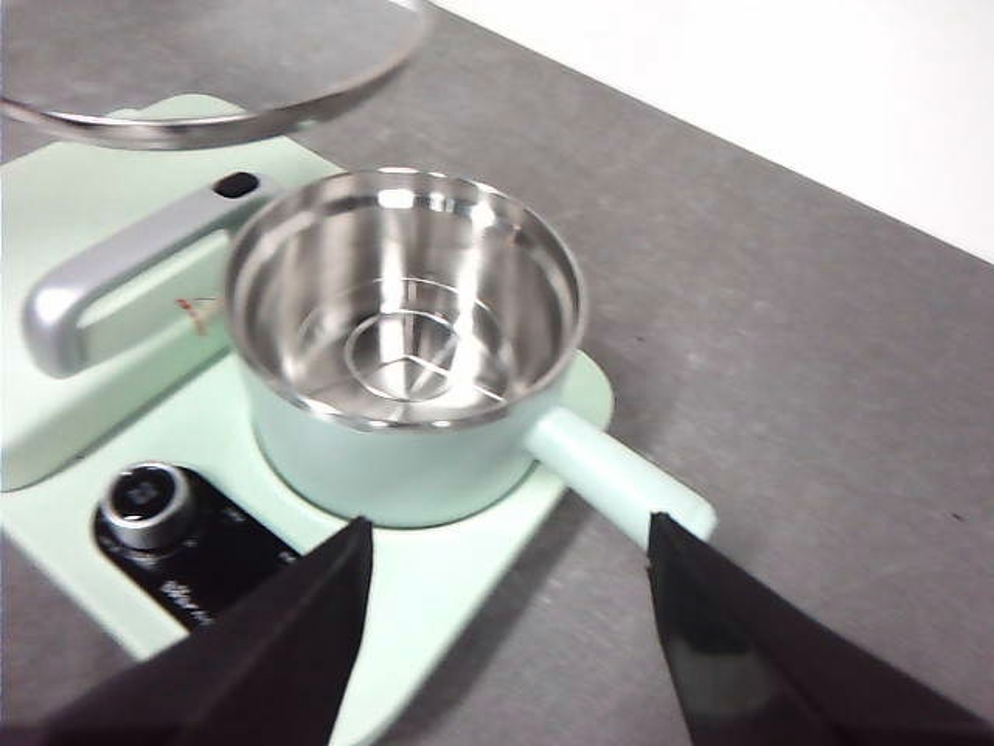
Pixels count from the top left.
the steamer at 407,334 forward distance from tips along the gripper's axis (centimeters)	22
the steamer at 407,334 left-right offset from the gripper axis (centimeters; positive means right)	-5
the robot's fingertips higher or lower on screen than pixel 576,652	higher
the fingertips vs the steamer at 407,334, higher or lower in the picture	lower
